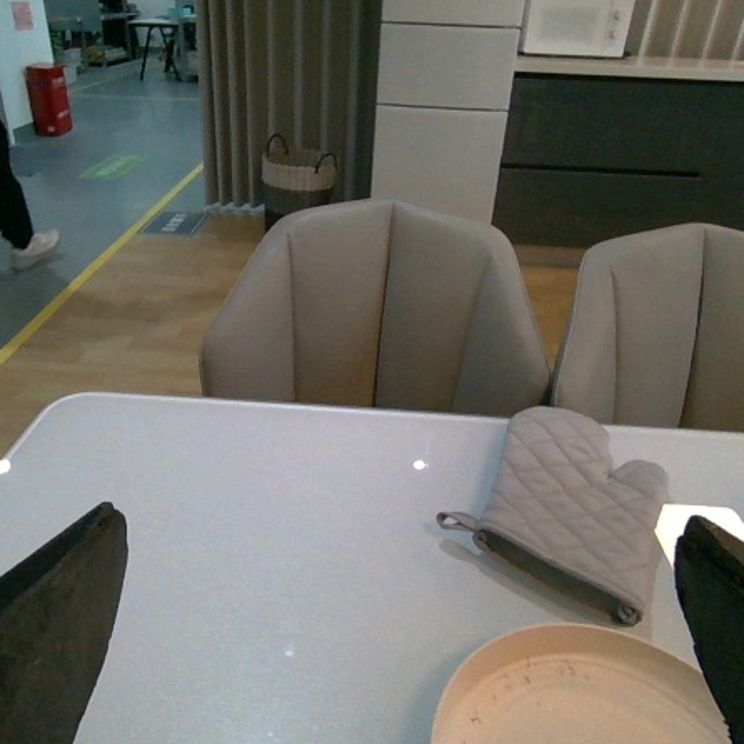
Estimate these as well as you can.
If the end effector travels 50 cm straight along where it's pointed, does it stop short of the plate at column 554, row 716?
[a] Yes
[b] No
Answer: [b] No
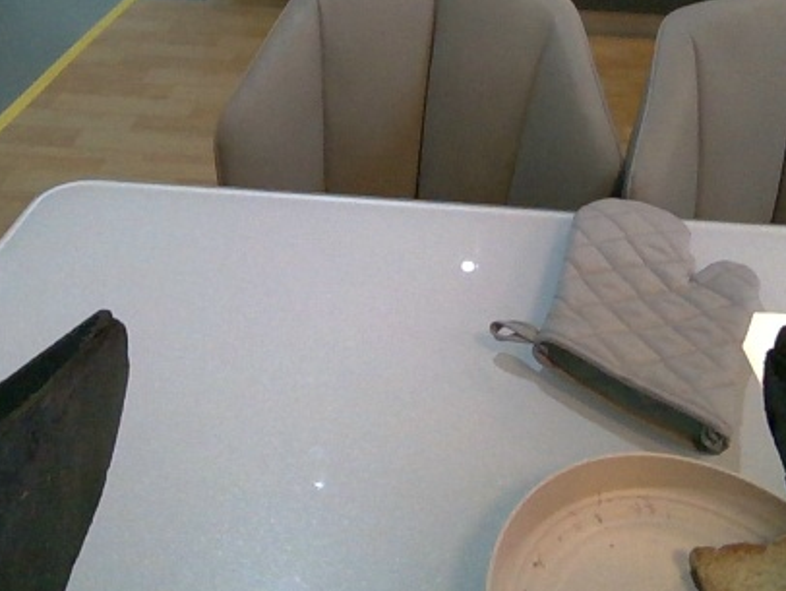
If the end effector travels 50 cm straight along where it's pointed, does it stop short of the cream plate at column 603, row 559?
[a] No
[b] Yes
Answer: [a] No
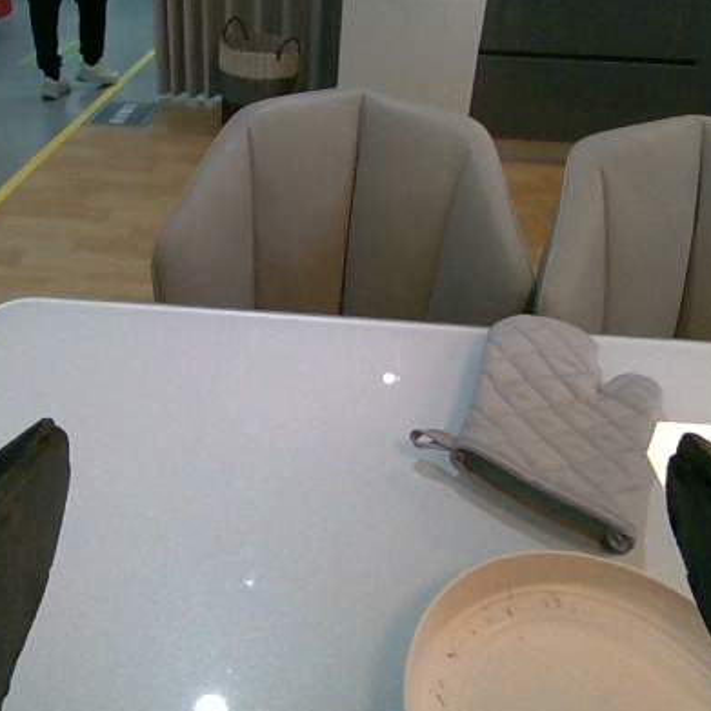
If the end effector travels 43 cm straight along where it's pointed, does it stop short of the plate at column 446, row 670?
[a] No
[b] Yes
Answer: [a] No
